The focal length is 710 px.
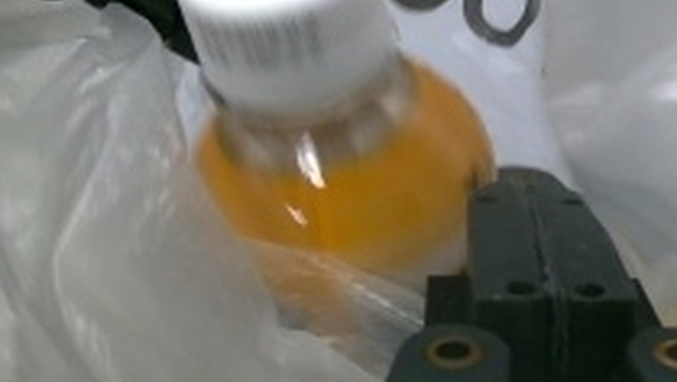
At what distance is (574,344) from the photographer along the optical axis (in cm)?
7.4

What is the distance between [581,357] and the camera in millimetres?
74

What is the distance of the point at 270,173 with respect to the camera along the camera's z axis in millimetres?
115

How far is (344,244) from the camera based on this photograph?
0.366 ft

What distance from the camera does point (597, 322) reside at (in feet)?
0.240

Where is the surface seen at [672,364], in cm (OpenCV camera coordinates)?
(3.1, 1.6, 6.2)

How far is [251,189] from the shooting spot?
11.8 cm

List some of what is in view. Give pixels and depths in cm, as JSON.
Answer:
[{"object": "bottle", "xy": [344, 157], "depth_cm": 11.0}]

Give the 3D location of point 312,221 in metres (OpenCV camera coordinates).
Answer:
(-0.004, 0.005, 0.112)

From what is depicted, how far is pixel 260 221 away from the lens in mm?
118

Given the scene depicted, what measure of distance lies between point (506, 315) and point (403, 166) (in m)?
0.040

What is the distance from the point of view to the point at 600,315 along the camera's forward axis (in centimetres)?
7.3
